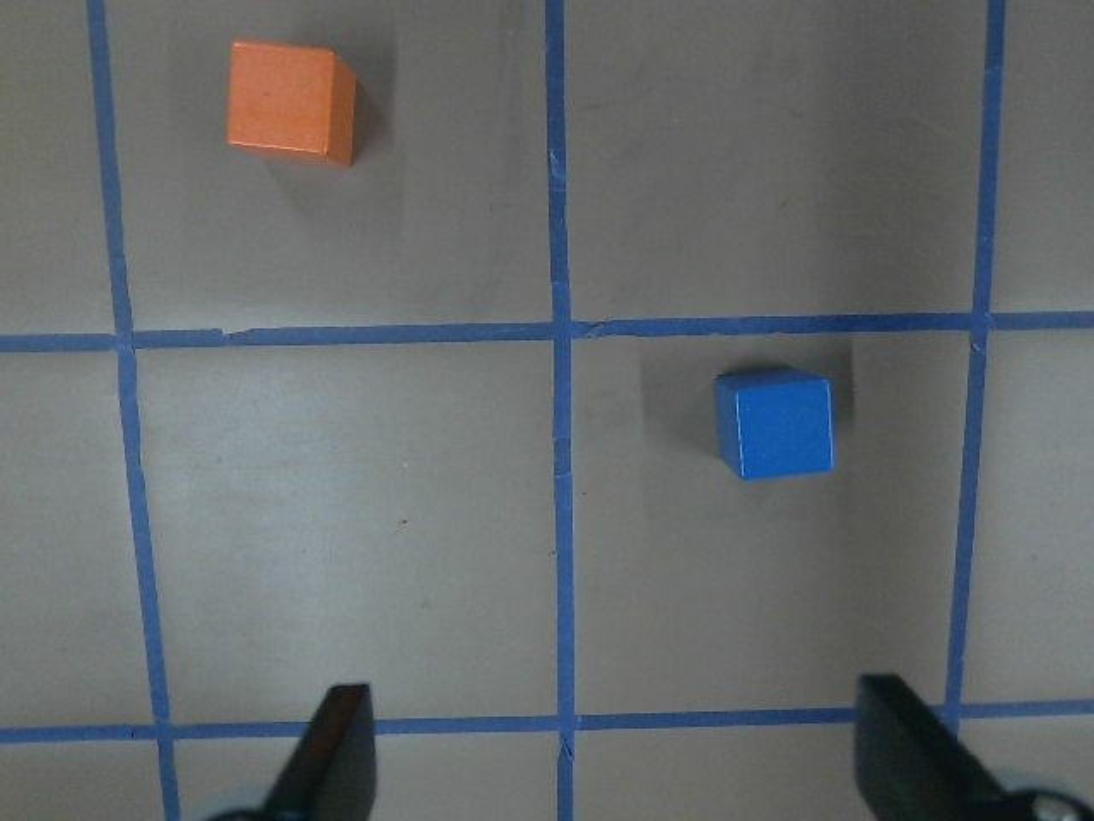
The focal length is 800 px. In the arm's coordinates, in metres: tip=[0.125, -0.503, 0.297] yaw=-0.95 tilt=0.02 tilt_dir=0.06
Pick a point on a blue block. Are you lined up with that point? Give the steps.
Blue block: at (773, 411)
Where the gripper would land: (567, 463)
Offset right in the image ≈ 0.103 m
Offset up in the image ≈ 0.032 m
Image right, in the arm's axes = (cos(yaw), sin(yaw)) = (cos(-0.95), sin(-0.95)) = (0.582, -0.813)
Image up, in the arm's axes = (-sin(yaw), cos(yaw)) = (0.813, 0.582)
Move = offset right · image right + offset up · image up = 0.103 · (0.582, -0.813) + 0.032 · (0.813, 0.582) = (0.086, -0.065) m
Goal = tip + move = (0.125, -0.503) + (0.086, -0.065) = (0.211, -0.568) m
Length of the move = √(0.086² + (-0.065)²) = 0.108 m
Lined up (within 0.02 m)? 0.108 ≥ 0.02, so no
